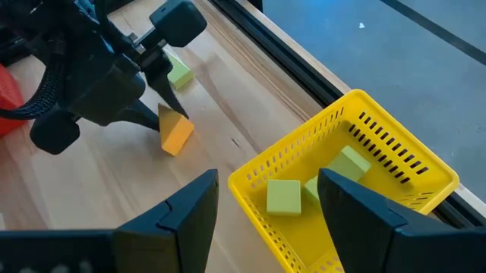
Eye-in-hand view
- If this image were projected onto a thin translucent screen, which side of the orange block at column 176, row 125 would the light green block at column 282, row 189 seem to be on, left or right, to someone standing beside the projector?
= right
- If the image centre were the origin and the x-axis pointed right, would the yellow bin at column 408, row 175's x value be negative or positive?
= positive
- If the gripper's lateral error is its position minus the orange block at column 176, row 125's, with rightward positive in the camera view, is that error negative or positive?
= positive
